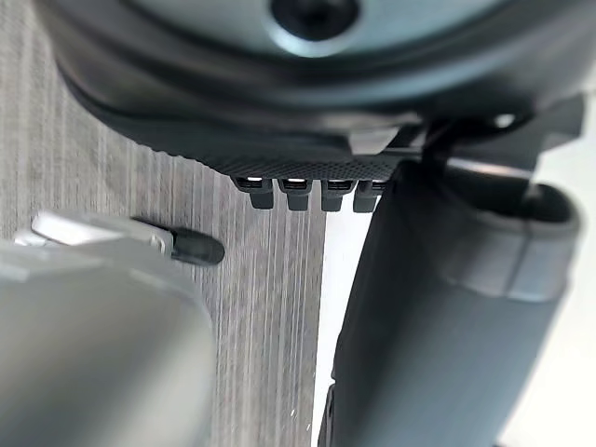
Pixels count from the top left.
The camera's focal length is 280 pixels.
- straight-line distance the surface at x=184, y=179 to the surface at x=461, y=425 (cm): 62
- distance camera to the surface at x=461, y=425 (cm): 5
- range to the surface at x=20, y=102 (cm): 45
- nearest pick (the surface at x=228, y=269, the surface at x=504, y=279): surface at x=504, y=279
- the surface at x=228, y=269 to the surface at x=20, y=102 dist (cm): 46
